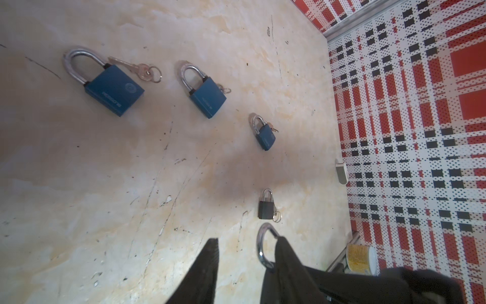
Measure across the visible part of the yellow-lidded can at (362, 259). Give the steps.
Real size ≈ 9.0 cm
Endpoints: (346, 258), (377, 261)
Apparent size = √((377 − 346)² + (261 − 258)²) = 31 px
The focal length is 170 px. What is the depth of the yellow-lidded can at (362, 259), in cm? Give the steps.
Distance from the camera = focal length × real size ÷ apparent size = 170 × 9.0 ÷ 31 = 49.4 cm
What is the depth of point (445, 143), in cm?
49.4
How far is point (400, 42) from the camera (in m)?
0.561
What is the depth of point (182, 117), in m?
0.229
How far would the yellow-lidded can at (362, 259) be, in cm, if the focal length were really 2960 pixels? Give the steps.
Distance from the camera = focal length × real size ÷ apparent size = 2960 × 9.0 ÷ 31 = 859.4 cm
